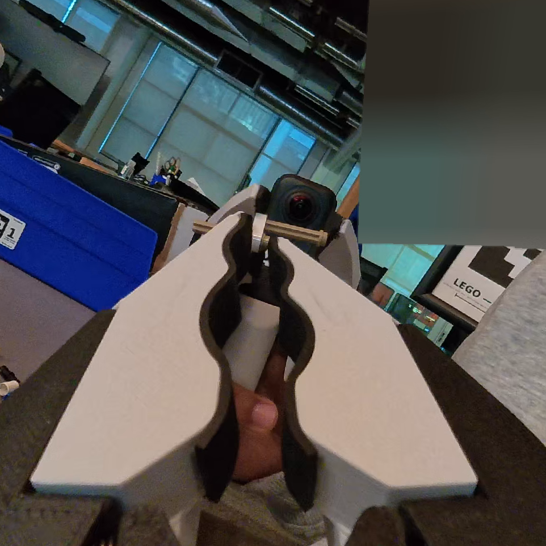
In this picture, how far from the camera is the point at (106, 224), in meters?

It's about 0.441 meters away.

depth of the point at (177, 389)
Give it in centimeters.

The depth is 7.9 centimeters.

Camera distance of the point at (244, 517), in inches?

Roughly 10.3 inches from the viewpoint.

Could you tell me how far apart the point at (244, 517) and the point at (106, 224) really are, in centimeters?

They're about 29.7 centimeters apart.

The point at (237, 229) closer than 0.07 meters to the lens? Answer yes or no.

no

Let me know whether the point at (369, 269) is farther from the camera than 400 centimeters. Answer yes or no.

no

